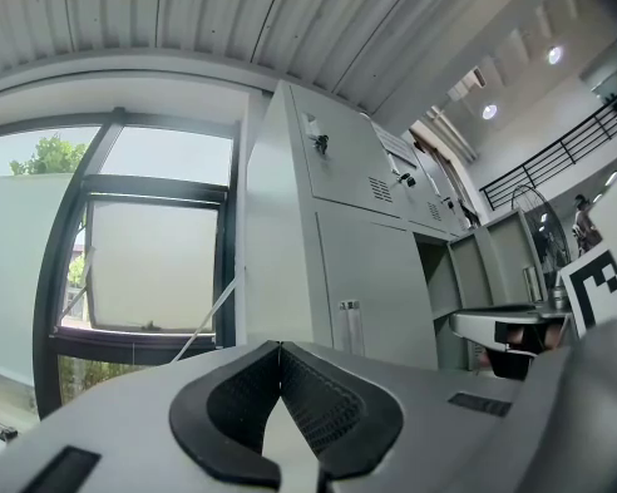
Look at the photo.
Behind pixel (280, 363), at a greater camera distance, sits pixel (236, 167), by 0.989 m.
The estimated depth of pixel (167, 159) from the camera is 0.997 m.
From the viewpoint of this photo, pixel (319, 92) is 1.319 m away.
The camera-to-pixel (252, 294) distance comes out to 0.531 m.
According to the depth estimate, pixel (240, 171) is 0.976 m from the camera.
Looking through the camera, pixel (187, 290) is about 0.905 m away.
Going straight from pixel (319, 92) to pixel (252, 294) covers 1.643 m.
